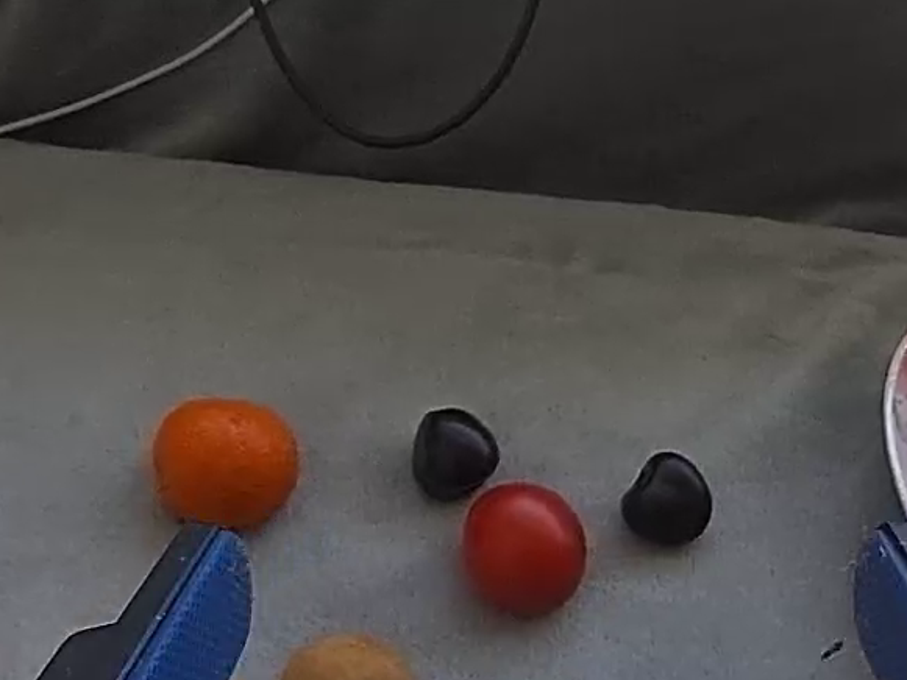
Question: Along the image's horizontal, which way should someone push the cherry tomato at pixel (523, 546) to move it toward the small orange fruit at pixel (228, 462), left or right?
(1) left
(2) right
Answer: 1

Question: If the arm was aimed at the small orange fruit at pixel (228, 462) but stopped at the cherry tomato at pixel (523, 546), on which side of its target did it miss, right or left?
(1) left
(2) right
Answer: 2

